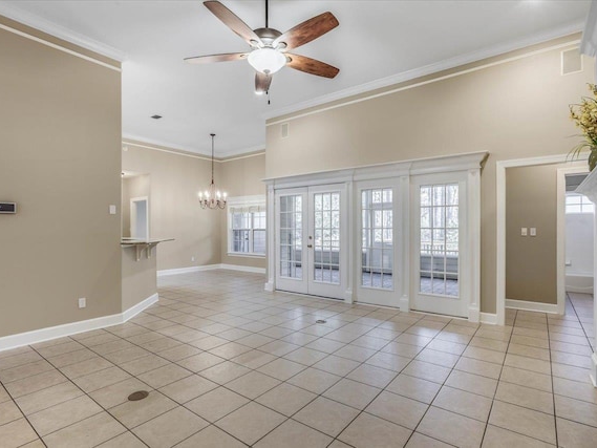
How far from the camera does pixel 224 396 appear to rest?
2.56 meters

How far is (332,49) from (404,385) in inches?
156

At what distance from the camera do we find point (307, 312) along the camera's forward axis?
500 cm

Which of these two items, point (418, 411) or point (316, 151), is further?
point (316, 151)

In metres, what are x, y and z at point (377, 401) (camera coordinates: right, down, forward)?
(0.60, 1.34, 2.45)

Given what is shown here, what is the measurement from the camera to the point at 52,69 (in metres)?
3.87

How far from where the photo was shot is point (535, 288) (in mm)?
4921

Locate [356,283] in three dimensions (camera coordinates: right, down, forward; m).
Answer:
(0.98, 1.01, 5.46)

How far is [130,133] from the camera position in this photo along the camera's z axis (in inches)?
316

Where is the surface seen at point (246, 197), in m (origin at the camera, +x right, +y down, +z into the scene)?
(-1.52, -0.77, 9.54)

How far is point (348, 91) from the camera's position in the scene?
549cm

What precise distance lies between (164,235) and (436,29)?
772 cm

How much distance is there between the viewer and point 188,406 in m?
2.42

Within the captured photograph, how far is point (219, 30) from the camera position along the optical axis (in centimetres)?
383

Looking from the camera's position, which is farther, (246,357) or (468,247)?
(468,247)

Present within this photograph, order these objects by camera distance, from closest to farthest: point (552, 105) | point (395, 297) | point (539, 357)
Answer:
point (539, 357) < point (552, 105) < point (395, 297)

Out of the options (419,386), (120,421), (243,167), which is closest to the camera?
(120,421)

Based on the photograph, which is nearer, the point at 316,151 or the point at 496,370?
the point at 496,370

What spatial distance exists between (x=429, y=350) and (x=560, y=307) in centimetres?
284

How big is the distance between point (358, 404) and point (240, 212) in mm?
7841

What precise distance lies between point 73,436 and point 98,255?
2.64 metres

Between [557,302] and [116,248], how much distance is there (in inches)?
251

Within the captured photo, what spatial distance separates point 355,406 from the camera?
238cm
